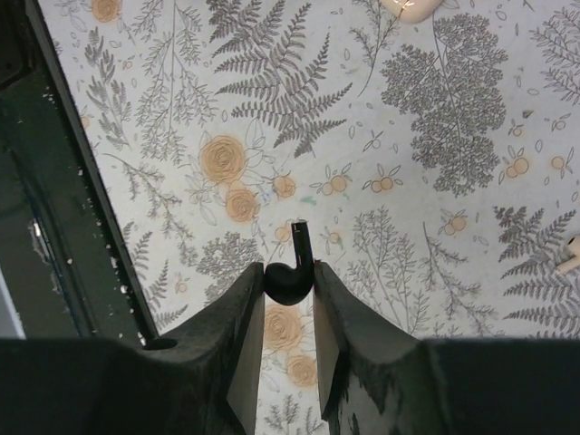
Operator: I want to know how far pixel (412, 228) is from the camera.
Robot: 30.0 cm.
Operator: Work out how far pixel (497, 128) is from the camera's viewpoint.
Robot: 28.4 cm.
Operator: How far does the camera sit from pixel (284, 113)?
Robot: 31.6 cm.
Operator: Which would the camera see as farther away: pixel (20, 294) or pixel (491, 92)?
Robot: Pixel (20, 294).
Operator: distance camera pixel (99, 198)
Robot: 35.6 cm.
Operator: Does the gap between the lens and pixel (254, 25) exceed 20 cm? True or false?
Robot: True.
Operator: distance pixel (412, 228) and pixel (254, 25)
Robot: 20.6 cm.
